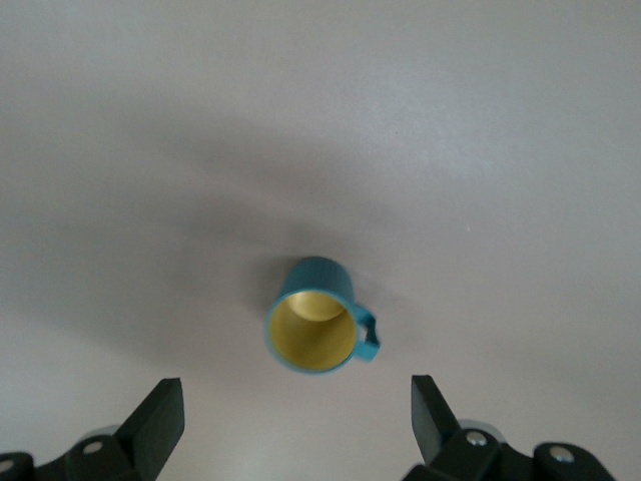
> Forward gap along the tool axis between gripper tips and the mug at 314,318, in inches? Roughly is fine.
10 inches from the fingertips.
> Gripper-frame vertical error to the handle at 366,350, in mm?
It's 60 millimeters down in the gripper's frame.
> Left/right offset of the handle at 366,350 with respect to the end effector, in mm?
Maybe 52 millimeters to the right.
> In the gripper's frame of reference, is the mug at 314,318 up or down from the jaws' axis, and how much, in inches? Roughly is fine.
Move the gripper 2 inches down.
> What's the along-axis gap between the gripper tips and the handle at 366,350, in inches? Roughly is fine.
The handle at 366,350: 7 inches.
